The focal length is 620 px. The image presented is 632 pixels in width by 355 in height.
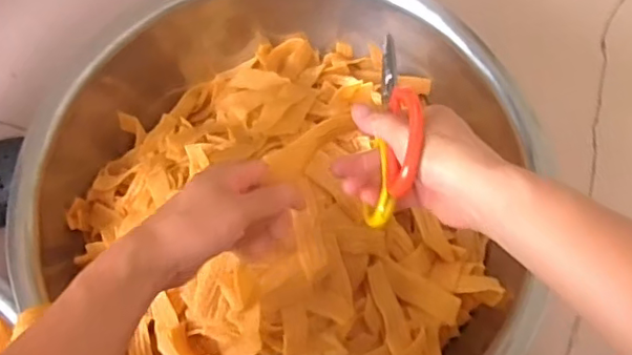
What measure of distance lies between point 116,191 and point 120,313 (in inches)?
16.66

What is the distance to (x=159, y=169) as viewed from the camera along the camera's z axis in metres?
0.73

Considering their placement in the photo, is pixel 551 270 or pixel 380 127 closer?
pixel 551 270

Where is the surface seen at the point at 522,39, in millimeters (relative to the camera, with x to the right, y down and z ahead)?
(322, -217, 968)

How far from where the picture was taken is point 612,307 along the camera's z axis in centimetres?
36.3

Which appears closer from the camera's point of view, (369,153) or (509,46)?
(369,153)

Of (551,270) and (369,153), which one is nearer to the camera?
(551,270)

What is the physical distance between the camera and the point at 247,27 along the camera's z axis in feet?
3.12

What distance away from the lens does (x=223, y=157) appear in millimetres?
695

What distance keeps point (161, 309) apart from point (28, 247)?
0.565 ft

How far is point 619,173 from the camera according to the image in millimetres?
877

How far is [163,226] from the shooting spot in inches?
16.40

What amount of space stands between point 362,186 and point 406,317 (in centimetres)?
28.3

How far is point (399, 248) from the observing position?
71.5cm

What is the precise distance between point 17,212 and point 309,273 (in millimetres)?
347

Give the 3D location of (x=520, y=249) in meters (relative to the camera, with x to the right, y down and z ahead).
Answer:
(0.129, 0.044, 0.408)

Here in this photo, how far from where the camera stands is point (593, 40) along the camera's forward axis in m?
0.96

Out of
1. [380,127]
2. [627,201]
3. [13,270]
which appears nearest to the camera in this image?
[380,127]

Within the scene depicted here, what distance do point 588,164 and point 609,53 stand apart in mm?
198

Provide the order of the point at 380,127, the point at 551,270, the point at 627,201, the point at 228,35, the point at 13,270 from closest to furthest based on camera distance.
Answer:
the point at 551,270
the point at 380,127
the point at 13,270
the point at 627,201
the point at 228,35

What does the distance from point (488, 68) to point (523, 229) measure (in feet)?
1.30

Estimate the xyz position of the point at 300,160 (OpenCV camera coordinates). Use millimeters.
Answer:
(-13, -15, 513)

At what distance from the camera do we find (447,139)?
1.444 feet
